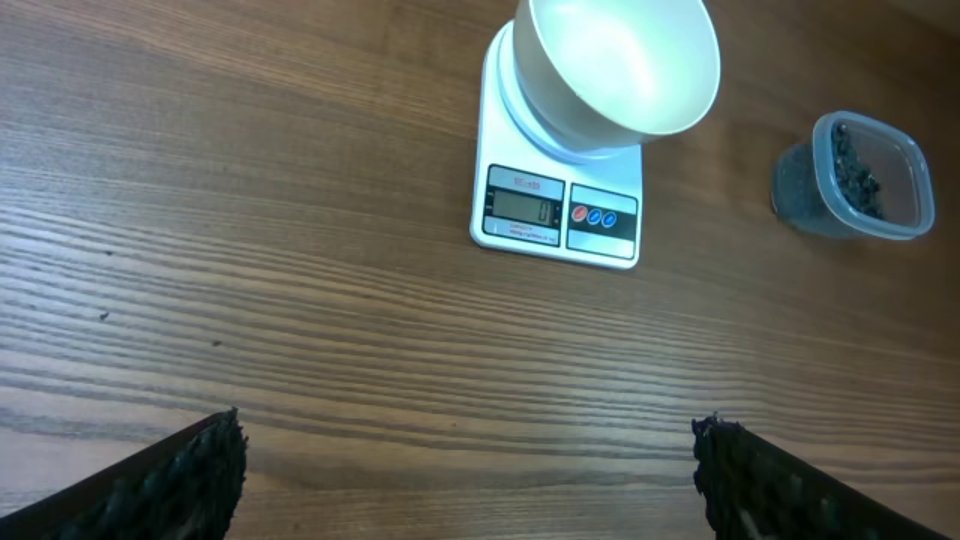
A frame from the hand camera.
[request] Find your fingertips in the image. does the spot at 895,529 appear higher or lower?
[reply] In the image, the spot at 895,529 appears lower than the fingertips.
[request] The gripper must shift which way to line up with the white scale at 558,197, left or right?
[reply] Hmm, right.
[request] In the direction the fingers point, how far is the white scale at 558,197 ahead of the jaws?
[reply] Around 30.6 cm to go.
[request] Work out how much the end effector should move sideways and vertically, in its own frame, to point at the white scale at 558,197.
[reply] Move the gripper 6.2 cm right and 4.6 cm down.
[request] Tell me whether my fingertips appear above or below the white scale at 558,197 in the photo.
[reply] In the photo, the fingertips are below the white scale at 558,197.
